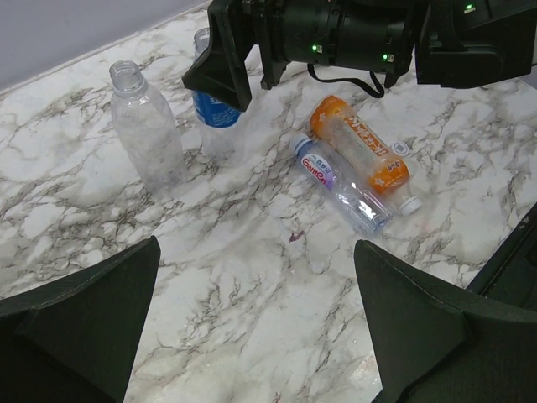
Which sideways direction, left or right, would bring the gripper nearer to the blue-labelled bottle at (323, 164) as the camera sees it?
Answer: right
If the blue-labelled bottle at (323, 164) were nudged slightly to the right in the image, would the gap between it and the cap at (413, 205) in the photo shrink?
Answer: yes
